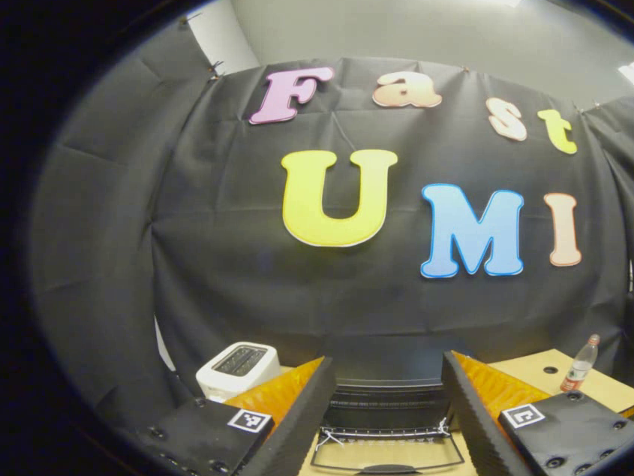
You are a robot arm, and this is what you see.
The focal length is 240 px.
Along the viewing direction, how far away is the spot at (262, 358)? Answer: 0.479m
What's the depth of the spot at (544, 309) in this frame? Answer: 0.504m
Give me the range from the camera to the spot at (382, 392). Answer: 0.305m
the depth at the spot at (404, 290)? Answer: 0.613m
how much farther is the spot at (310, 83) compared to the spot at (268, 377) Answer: 0.305m
